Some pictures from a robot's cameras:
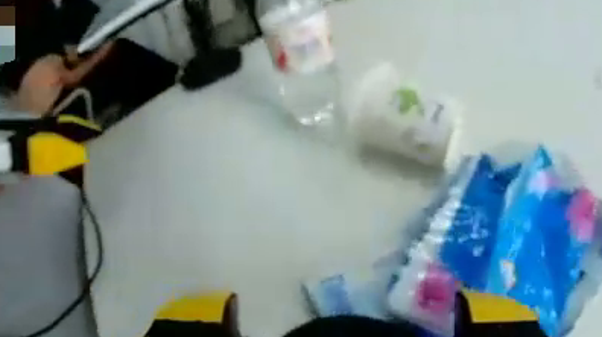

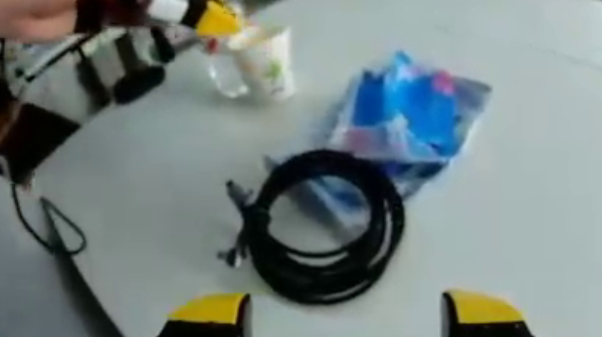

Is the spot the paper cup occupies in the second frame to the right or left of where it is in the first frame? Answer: left
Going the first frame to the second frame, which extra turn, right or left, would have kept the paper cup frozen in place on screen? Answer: left
